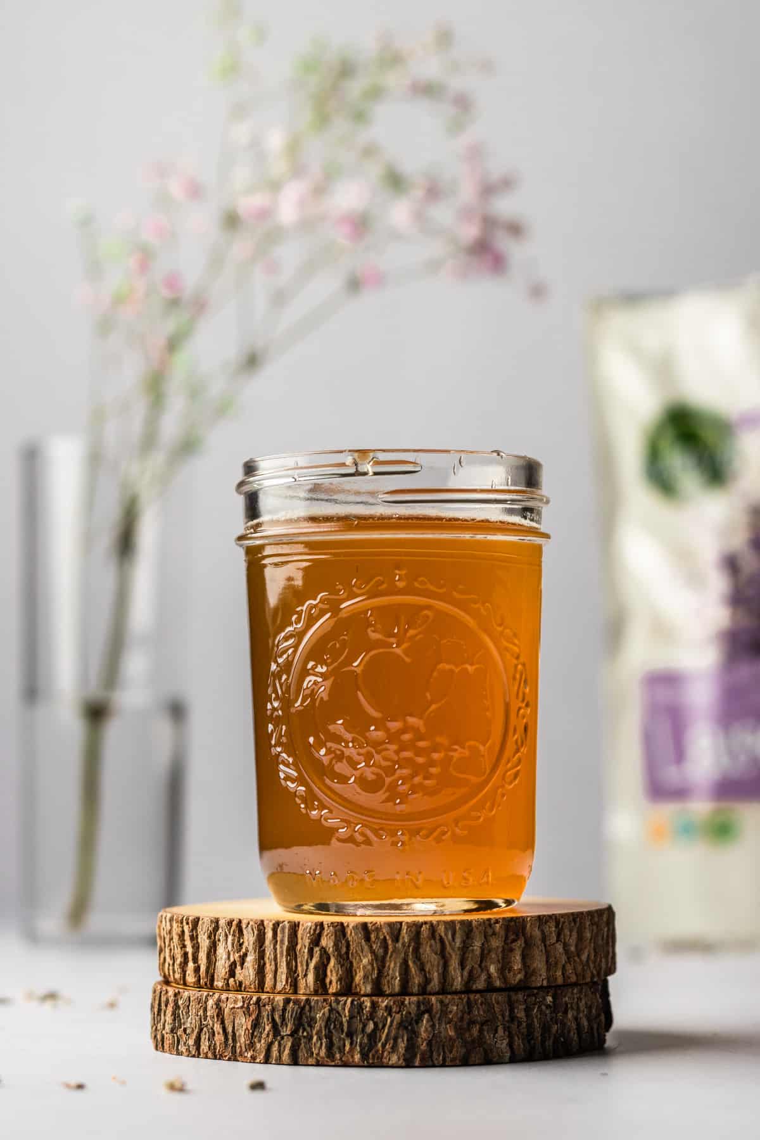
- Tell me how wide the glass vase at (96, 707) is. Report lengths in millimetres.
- 52 millimetres.
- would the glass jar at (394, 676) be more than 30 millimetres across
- Yes.
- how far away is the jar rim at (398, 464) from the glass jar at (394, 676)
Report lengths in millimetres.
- 46 millimetres.
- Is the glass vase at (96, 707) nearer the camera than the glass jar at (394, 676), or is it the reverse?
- The glass jar.
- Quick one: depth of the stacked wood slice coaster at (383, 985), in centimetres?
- 48.4 centimetres.
